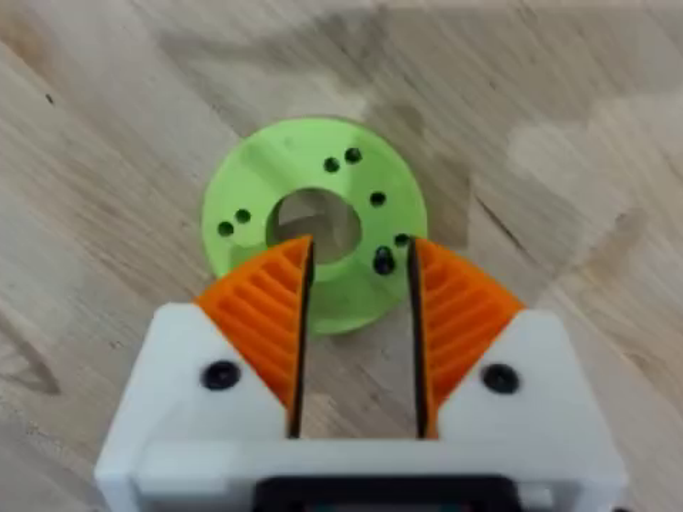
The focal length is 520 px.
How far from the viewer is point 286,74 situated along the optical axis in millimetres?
209

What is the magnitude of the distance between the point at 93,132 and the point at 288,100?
0.270ft

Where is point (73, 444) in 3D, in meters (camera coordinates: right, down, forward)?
(-0.132, 0.093, 0.261)

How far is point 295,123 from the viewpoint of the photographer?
0.649 feet

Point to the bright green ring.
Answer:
(316, 221)

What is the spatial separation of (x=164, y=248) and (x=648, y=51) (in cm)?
21.5

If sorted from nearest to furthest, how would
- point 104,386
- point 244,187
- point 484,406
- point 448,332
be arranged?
point 484,406
point 448,332
point 244,187
point 104,386

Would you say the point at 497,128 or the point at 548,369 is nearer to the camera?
the point at 548,369

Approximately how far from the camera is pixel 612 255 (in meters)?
0.23

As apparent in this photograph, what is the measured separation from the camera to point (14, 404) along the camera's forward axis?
25.6 centimetres

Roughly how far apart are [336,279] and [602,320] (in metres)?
0.12

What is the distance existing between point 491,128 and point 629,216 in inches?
2.82

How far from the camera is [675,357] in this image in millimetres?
237

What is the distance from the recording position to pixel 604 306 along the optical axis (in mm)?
231

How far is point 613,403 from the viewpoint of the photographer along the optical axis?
0.802 ft

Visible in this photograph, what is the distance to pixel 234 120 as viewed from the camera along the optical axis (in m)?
0.21

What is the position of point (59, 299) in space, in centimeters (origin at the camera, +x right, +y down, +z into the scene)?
(-12.8, 2.0, 23.9)

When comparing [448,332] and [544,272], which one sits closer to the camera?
[448,332]
